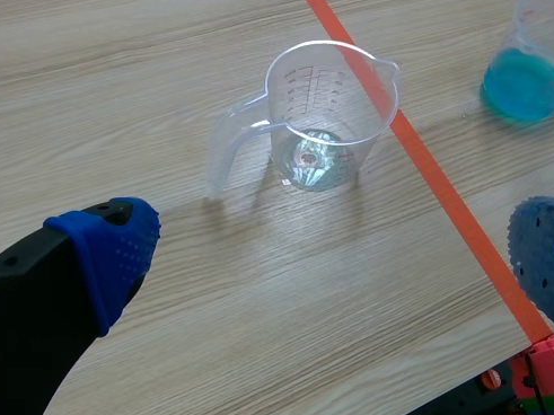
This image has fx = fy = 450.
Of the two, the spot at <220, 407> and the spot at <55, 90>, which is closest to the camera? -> spot at <220, 407>
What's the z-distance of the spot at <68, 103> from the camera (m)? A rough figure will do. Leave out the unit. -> 0.39
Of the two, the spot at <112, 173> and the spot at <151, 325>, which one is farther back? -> spot at <112, 173>
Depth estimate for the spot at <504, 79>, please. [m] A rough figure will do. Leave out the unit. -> 0.39
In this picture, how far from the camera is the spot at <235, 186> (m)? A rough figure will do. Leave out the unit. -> 0.36
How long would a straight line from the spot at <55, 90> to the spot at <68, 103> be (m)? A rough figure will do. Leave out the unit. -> 0.02
